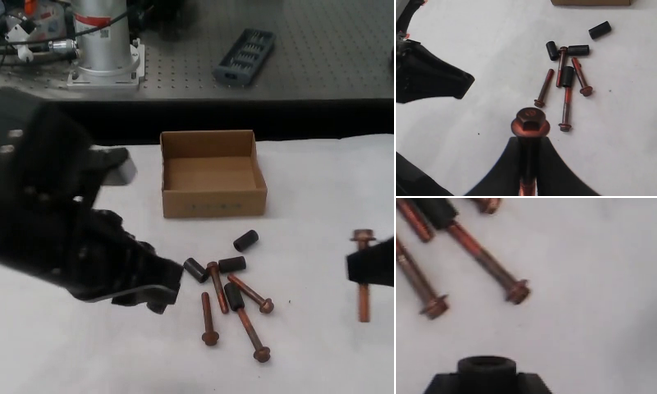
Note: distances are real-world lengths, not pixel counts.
how far point x=599, y=370 from point x=519, y=387
22.4 cm.
Need the camera-distance difference: point x=599, y=370 minus point x=484, y=374.
21.7 cm.
Find the depth of point x=519, y=387.
10.7 cm.
If I'm looking through this camera, how far away is point x=468, y=296?
27.0 cm.
distance from camera to point x=413, y=271?
24.3 cm.
